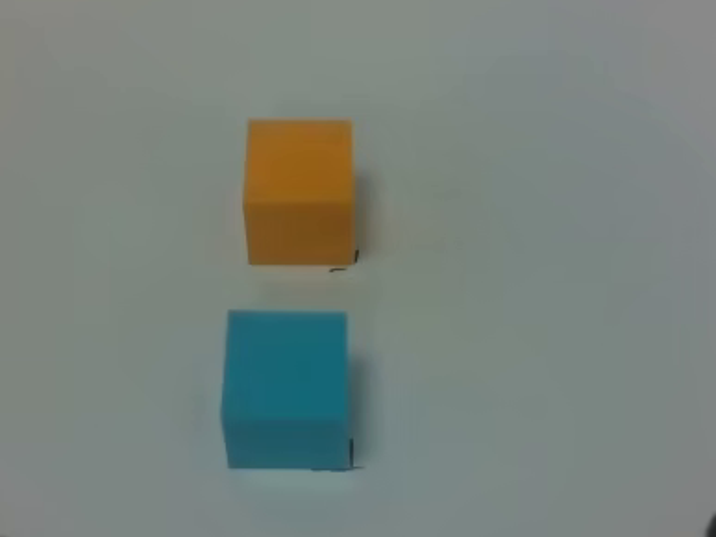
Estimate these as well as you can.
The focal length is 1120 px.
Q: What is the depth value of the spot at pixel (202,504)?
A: 384 mm.
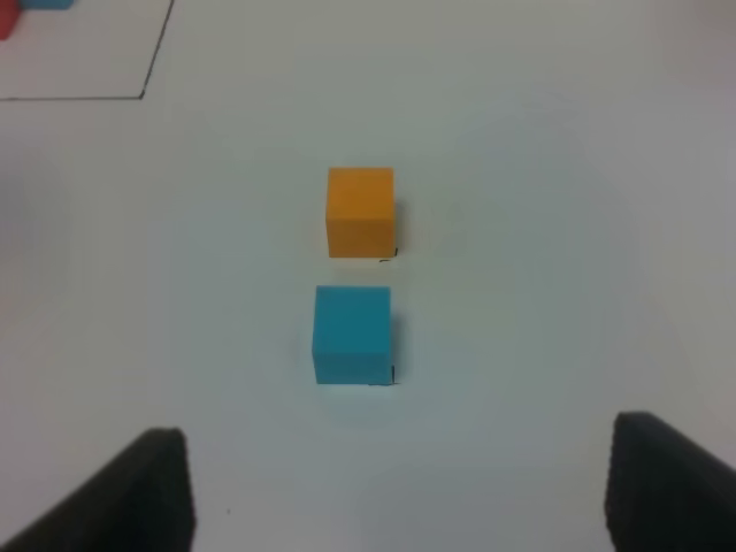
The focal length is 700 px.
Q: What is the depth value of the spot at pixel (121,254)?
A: 447 mm.
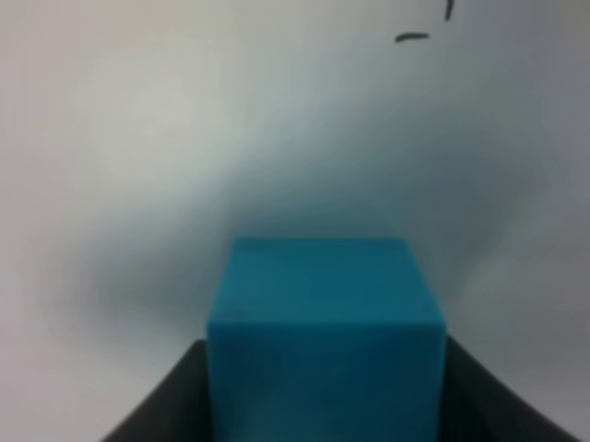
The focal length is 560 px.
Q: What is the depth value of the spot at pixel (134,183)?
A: 129 mm.
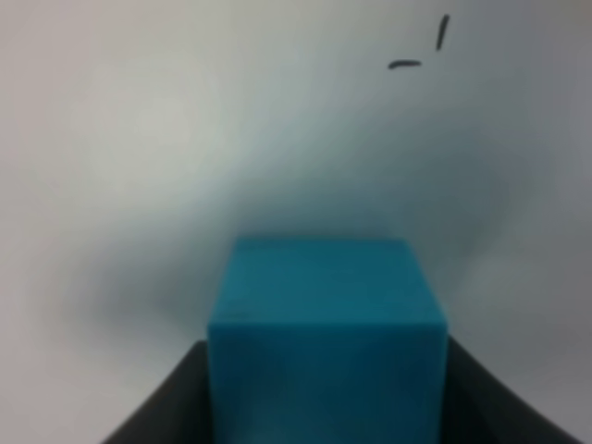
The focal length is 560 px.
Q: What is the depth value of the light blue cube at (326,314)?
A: 106 mm.
